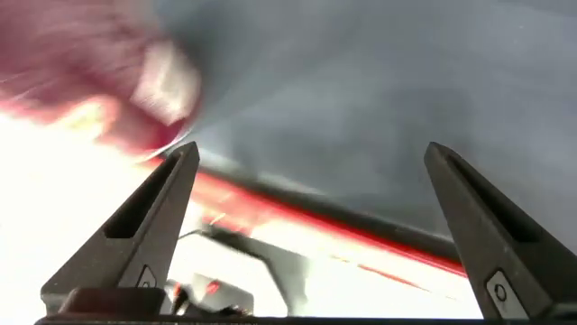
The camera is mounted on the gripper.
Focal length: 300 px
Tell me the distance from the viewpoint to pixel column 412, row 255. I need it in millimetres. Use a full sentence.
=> Pixel column 412, row 255 is at a depth of 144 mm.
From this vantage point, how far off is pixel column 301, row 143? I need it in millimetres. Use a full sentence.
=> Pixel column 301, row 143 sits 158 mm from the camera.
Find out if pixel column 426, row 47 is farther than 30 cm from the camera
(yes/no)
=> no
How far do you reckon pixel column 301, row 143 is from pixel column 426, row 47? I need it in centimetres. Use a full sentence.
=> distance from pixel column 301, row 143 to pixel column 426, row 47 is roughly 8.9 cm
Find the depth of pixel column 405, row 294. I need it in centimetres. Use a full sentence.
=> The estimated depth of pixel column 405, row 294 from the camera is 16.6 cm.
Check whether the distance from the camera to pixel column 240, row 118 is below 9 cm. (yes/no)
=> no
